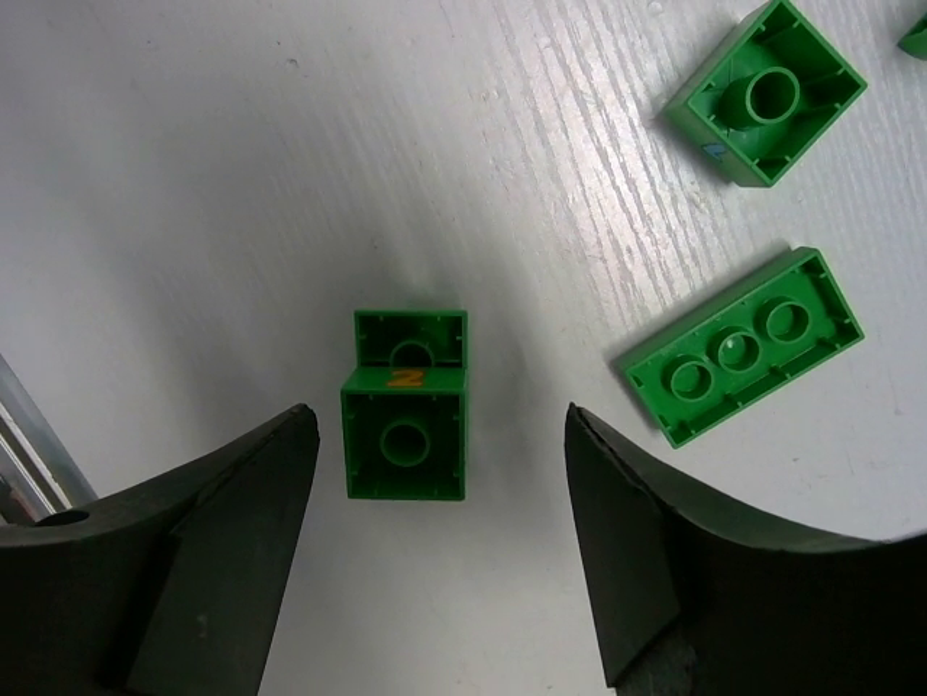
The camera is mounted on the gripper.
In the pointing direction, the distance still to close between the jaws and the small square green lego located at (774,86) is 6.3 cm.
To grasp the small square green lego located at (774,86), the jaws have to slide right.
